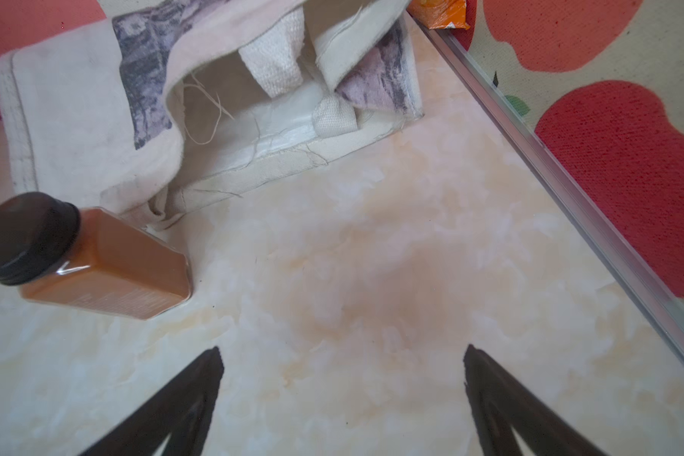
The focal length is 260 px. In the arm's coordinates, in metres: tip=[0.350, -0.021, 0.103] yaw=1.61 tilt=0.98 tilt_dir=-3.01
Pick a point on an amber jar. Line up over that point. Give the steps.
Amber jar: at (76, 258)
Spot straight below the gripper: (359, 369)
Offset right in the picture: about -0.143 m
Offset up in the picture: about 0.047 m
Picture right, in the arm's axes = (cos(yaw), sin(yaw)) = (cos(1.61), sin(1.61)) = (-0.039, 0.999)
Picture up, in the arm's axes = (-sin(yaw), cos(yaw)) = (-0.999, -0.039)
Move = offset right * picture right + offset up * picture up = -0.143 * (-0.039, 0.999) + 0.047 * (-0.999, -0.039) = (-0.041, -0.145) m
Goal = tip + move = (0.350, -0.021) + (-0.041, -0.145) = (0.309, -0.166) m
Distance to move = sqrt((-0.041)^2 + (-0.145)^2) = 0.151 m
Lined up before the move (within 0.02 m)? 0.151 >= 0.02, so no
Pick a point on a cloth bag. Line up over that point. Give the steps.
Cloth bag: at (183, 102)
Spot straight below the gripper: (359, 369)
Offset right in the picture: about -0.103 m
Offset up in the picture: about 0.139 m
Picture right, in the arm's axes = (cos(yaw), sin(yaw)) = (cos(1.61), sin(1.61)) = (-0.039, 0.999)
Picture up, in the arm's axes = (-sin(yaw), cos(yaw)) = (-0.999, -0.039)
Move = offset right * picture right + offset up * picture up = -0.103 * (-0.039, 0.999) + 0.139 * (-0.999, -0.039) = (-0.135, -0.108) m
Goal = tip + move = (0.350, -0.021) + (-0.135, -0.108) = (0.215, -0.129) m
Distance to move = sqrt((-0.135)^2 + (-0.108)^2) = 0.173 m
Lined up before the move (within 0.02 m)? 0.173 >= 0.02, so no
